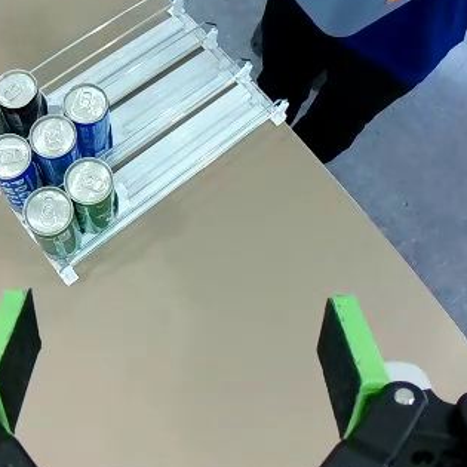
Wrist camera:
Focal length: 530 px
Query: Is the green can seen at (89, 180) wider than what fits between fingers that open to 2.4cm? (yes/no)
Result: Yes
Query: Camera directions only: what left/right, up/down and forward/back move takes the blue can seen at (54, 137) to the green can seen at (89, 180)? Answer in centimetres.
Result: Right 4.1cm, down 4.5cm, back 1.3cm
